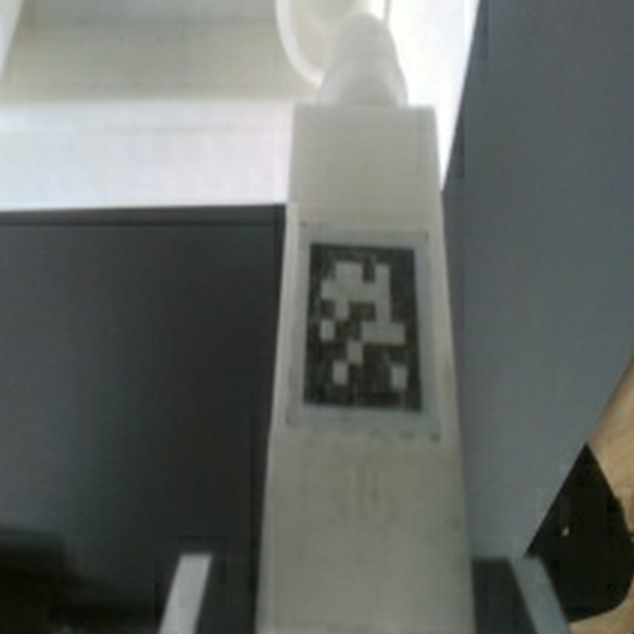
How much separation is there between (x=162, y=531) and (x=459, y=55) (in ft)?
1.026

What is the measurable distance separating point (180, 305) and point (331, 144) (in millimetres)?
177

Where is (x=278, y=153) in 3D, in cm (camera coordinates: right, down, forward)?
(-1.4, -3.3, 16.9)

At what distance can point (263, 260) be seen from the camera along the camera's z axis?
236 mm

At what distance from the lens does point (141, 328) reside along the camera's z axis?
256 millimetres

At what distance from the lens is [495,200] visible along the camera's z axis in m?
0.226

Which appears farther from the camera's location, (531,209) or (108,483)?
(108,483)

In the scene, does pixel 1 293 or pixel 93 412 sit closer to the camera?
pixel 1 293

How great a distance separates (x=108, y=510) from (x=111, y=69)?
24.4cm

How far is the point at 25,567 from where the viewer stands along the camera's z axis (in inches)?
15.45

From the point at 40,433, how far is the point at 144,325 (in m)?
0.099

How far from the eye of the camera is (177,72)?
163mm

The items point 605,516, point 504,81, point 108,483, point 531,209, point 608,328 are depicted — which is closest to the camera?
point 504,81

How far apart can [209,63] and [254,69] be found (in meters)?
0.015

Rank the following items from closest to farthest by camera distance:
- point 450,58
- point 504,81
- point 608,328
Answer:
1. point 450,58
2. point 504,81
3. point 608,328

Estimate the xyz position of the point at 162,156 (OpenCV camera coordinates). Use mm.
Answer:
(-55, -32, 168)

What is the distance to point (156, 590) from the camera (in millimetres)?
431

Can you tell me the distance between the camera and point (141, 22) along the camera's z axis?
0.557 ft

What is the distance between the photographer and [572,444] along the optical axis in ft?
1.128

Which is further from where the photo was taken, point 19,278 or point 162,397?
point 162,397

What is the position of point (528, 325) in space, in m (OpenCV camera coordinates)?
(0.124, 0.003, 0.273)

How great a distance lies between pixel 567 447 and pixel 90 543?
0.367m

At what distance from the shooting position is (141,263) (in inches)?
9.19
